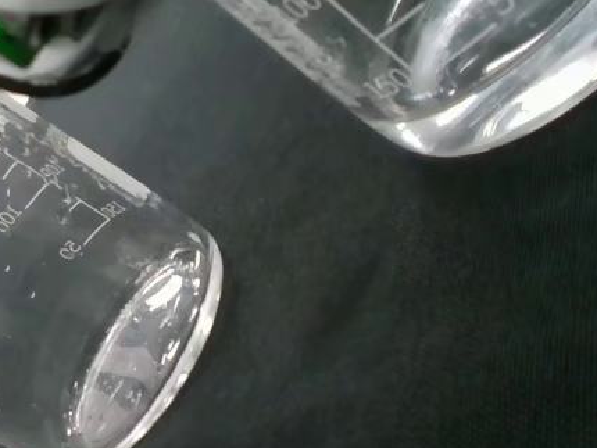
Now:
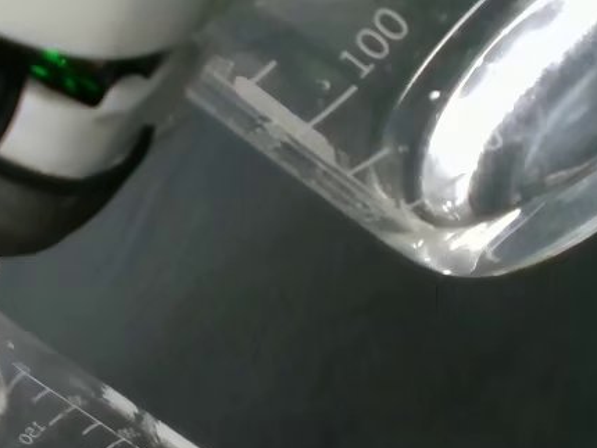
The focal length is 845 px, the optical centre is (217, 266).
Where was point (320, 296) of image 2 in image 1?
hidden
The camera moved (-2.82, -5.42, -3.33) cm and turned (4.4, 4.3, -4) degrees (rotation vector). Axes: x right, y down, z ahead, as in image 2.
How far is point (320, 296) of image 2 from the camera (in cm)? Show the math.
Same point in image 1: hidden, so can't triangulate
Estimated depth ≈ 26.9 cm
